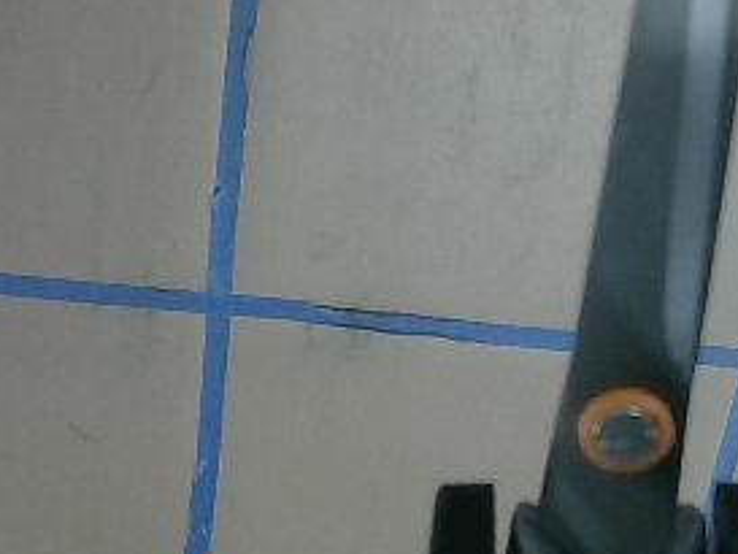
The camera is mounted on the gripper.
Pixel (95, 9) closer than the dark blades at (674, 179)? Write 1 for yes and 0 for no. 0
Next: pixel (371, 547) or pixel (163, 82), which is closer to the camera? Pixel (163, 82)
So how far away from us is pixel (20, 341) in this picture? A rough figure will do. About 21 inches
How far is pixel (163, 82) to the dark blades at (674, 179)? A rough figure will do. About 15 inches
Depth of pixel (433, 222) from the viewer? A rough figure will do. About 20 inches
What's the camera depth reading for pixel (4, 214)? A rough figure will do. About 20 inches
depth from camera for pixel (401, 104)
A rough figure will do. About 19 inches
